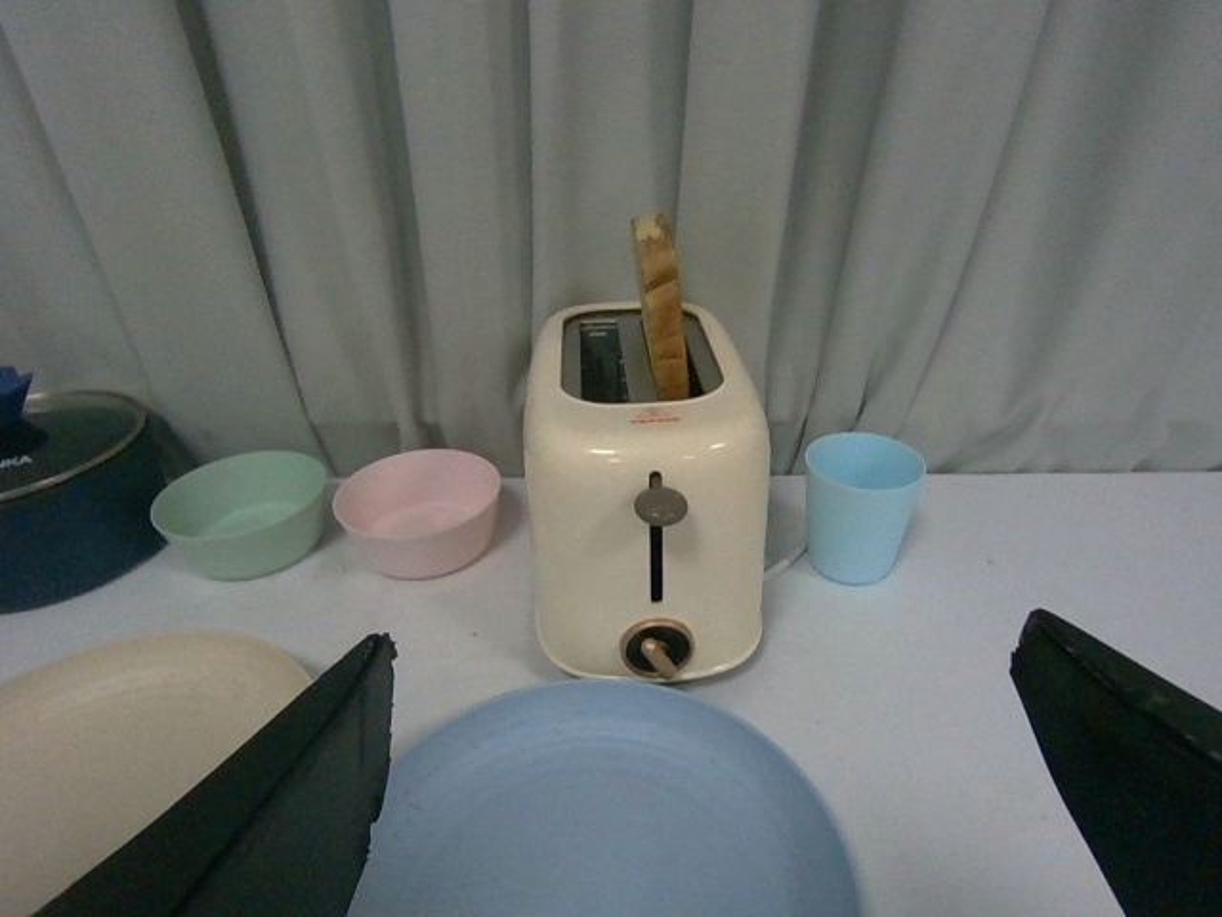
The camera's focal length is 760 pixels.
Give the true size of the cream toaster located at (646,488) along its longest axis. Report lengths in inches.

Looks like 7.4 in.

